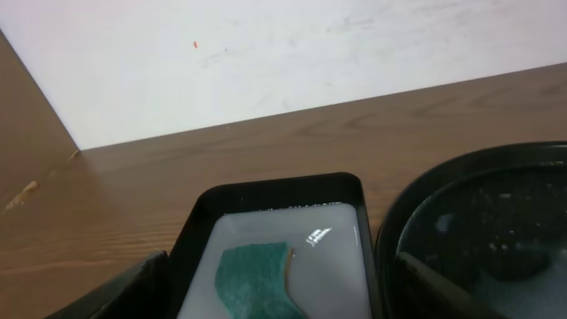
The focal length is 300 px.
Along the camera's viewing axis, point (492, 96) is 0.491 metres out.
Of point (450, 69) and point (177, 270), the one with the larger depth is point (450, 69).
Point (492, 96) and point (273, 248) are 0.450 metres apart.
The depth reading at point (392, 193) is 0.350 metres.
